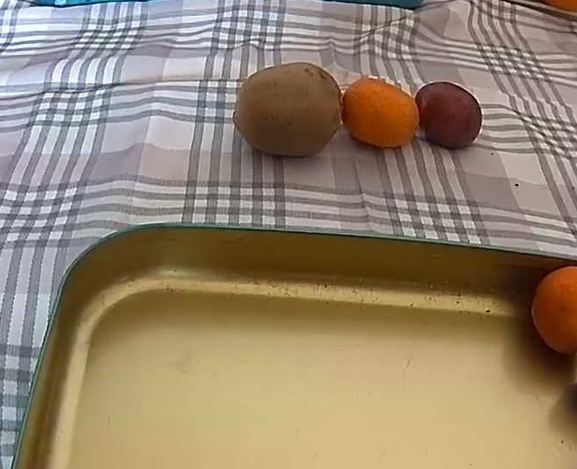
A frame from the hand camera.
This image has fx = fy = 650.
Let me know the depth of point (x=282, y=75).
=> 326 millimetres
What's the distance to point (x=244, y=265) from the camera position?
=> 280 millimetres
At what distance from the camera does point (x=295, y=403) appear?
=> 249 millimetres
Point (x=368, y=17) is how far from the camera?
=> 461 millimetres
What depth does the camera see point (x=527, y=119) at?
=> 397 millimetres
Guess how far point (x=374, y=426) is from the lens.
=> 246 millimetres
